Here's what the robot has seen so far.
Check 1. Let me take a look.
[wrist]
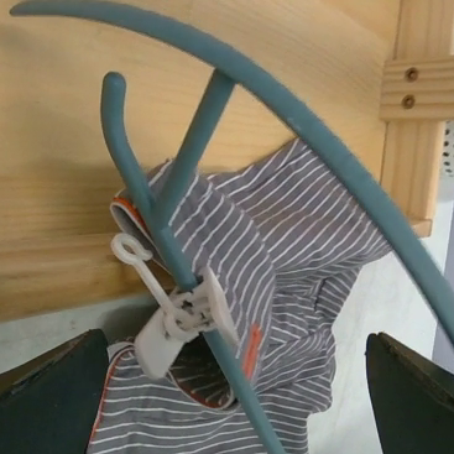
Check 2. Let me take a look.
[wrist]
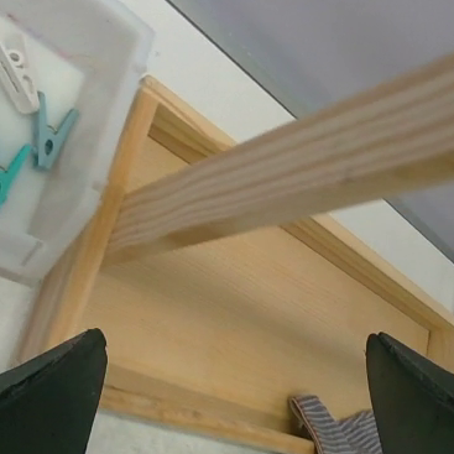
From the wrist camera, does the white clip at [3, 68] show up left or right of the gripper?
left
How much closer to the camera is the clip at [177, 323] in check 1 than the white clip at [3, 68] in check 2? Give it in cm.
16.9
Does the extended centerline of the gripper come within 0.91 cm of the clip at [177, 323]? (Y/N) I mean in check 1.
N
